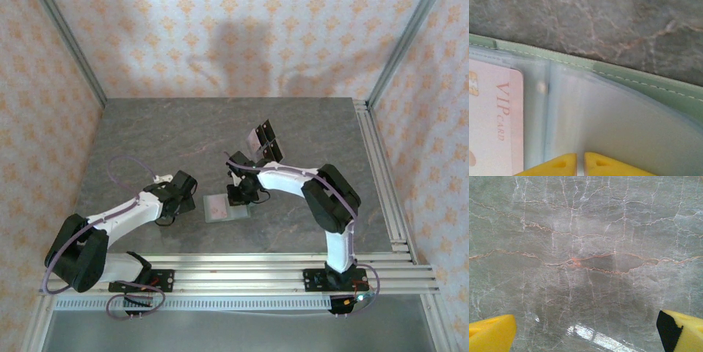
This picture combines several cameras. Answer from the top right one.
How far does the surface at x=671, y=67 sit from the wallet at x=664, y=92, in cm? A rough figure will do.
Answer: It comes to 1 centimetre.
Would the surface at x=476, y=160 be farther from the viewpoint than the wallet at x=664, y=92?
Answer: yep
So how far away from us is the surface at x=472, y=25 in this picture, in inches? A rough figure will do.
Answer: It's 4 inches away.
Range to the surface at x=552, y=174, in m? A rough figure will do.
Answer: Close to 0.07 metres.
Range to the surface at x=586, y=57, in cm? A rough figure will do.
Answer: Close to 8 centimetres.
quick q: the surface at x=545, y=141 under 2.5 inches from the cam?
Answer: nope
